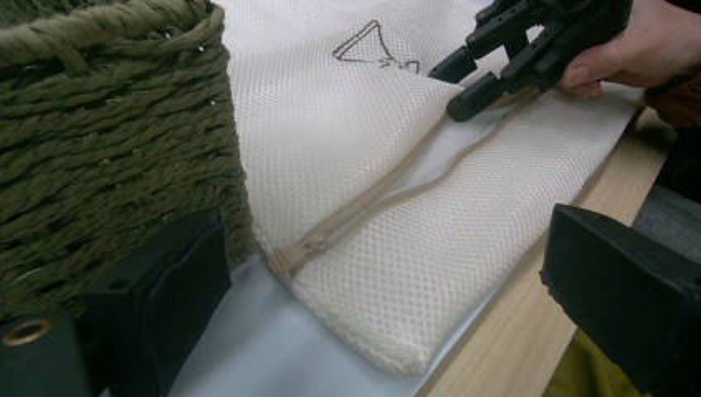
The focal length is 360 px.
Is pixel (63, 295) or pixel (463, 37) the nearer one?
Pixel (63, 295), by the look of it.
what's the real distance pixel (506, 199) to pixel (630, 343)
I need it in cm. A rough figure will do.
Somewhere around 16 cm.
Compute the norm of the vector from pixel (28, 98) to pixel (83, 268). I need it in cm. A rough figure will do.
Estimated: 6 cm.
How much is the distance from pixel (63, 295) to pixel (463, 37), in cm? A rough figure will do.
Approximately 40 cm.
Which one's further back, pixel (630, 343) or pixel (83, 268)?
Pixel (83, 268).
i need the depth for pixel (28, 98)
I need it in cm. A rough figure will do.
The depth is 7 cm.
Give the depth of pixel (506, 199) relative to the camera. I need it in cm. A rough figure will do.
About 22 cm.
